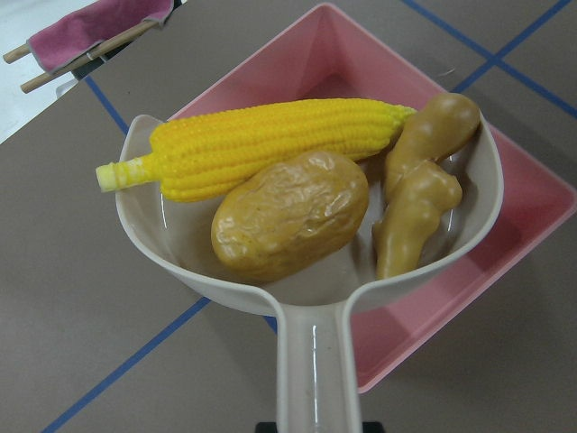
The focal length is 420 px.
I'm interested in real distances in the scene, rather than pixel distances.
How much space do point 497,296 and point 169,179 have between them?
0.343m

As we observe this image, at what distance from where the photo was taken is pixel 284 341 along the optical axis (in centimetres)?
14.4

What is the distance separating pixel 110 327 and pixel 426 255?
388mm

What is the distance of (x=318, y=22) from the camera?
0.453m

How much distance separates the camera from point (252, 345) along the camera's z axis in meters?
0.438

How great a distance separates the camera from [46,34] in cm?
61.4

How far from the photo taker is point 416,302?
1.363 ft

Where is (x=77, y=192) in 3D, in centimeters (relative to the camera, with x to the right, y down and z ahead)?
(-27.8, -3.5, 55.0)

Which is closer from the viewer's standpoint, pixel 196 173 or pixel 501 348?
pixel 196 173

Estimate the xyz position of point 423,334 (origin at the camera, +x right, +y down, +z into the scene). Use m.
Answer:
(0.113, 0.097, 0.352)

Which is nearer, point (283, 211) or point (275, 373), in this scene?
point (283, 211)

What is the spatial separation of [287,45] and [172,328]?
0.332 meters

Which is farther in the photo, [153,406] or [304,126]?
[153,406]

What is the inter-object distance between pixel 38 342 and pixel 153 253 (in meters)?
0.392

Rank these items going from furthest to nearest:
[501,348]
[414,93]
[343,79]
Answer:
[343,79] > [414,93] > [501,348]

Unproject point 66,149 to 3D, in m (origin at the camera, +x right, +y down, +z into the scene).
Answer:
(-0.308, -0.096, 0.579)

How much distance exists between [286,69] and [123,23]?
0.316 metres

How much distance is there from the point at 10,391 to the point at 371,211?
0.479 m

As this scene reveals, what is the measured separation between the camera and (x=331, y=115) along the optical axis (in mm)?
220

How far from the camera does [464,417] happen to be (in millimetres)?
378

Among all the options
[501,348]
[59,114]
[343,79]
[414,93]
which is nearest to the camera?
[501,348]

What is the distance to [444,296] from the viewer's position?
41.2cm

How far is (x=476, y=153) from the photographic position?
0.232 m
